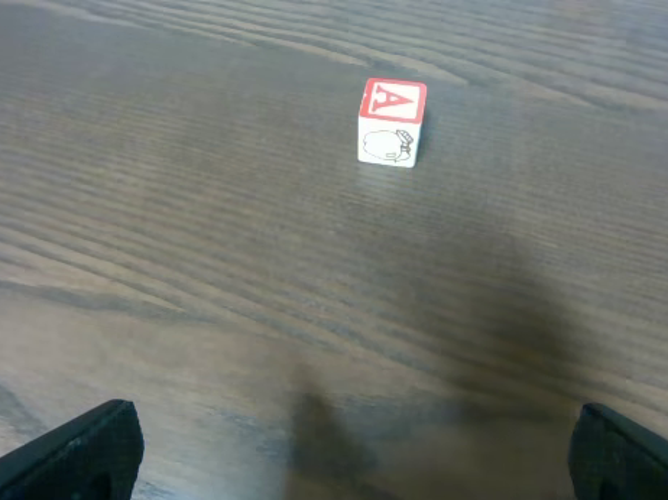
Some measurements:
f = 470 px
I'm trying to aim at the cube at pixel (392, 113) — tell me the sideways and up/down shift. Report lengths in cm. Roughly is fine.

2 to the right, 4 up

how far do the fingers have to go forward to get to the cube at pixel (392, 113)
Report lengths in cm. Roughly is fine. Digits only.

16

